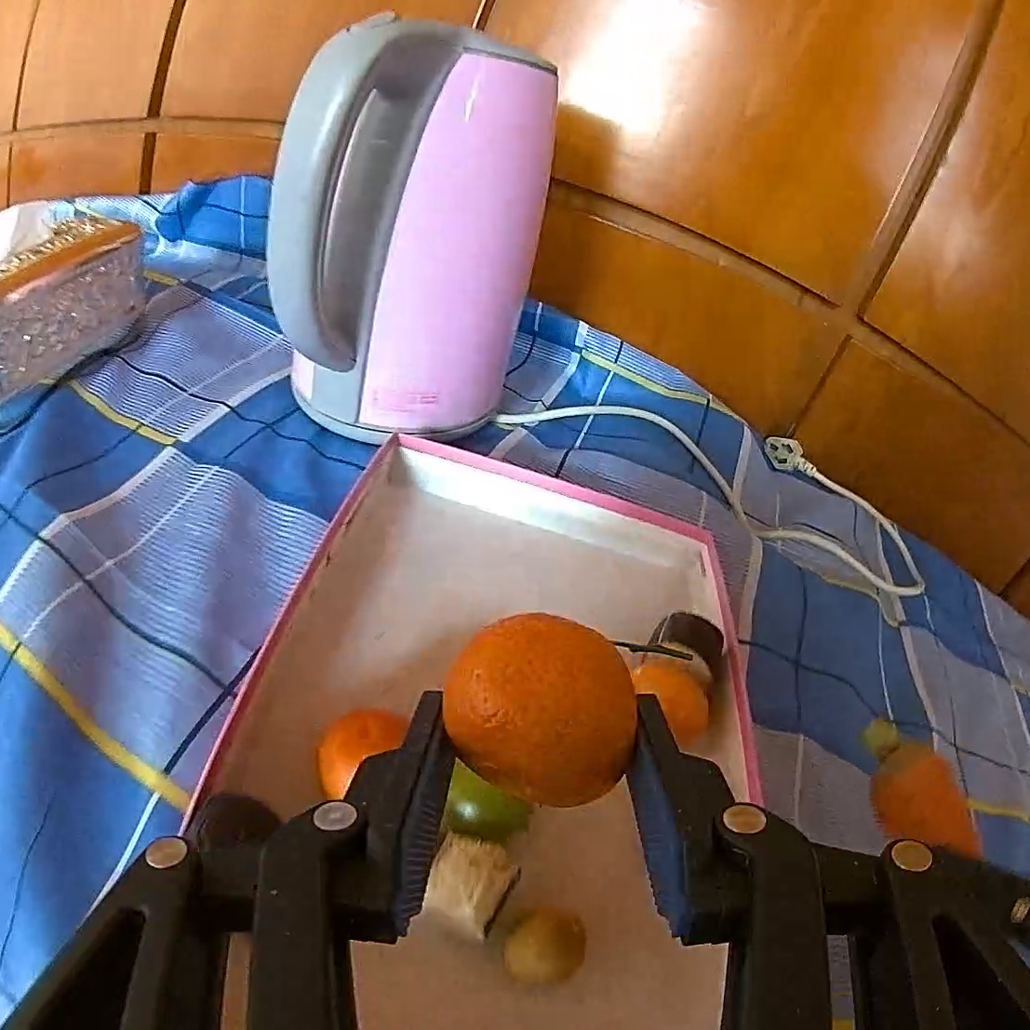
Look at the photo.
If the camera moved only as far as the pink kettle is away, would it still fall short of the orange fruit located at (539, 696)? Answer in JSON.

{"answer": "no"}

If y coordinates were measured upward from the bottom edge of the photo, which of the pink kettle or the green fruit located at (482, 809) would have the larger y? Answer in JSON.

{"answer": "the pink kettle"}

